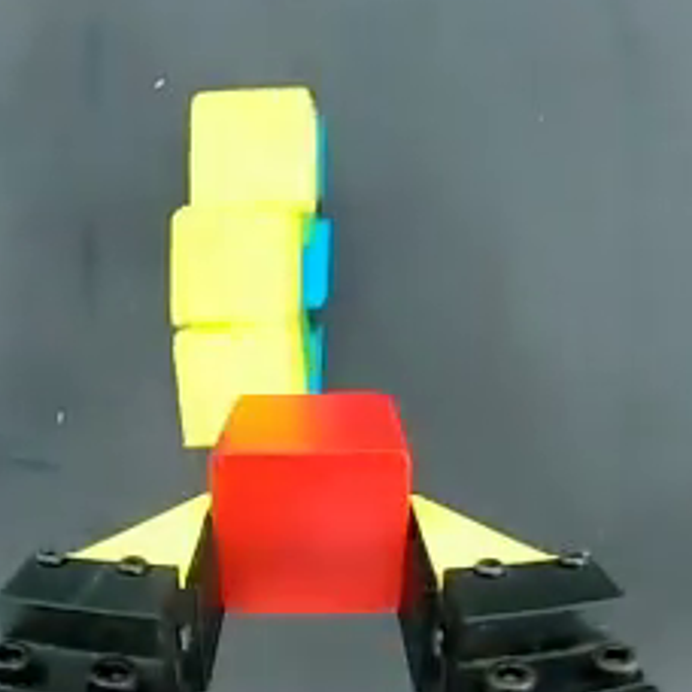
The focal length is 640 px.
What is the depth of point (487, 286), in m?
0.245
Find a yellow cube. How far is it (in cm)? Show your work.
Location: (256, 135)
Edge pixels: (189, 150), (317, 150)
Apparent span = 317 − 189 = 128 px
Real span ≈ 3.3 cm
Distance = focal length × real span ÷ apparent span = 640 × 3.3 ÷ 128 = 16.5 cm
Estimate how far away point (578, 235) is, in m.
0.241
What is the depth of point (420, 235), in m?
0.247
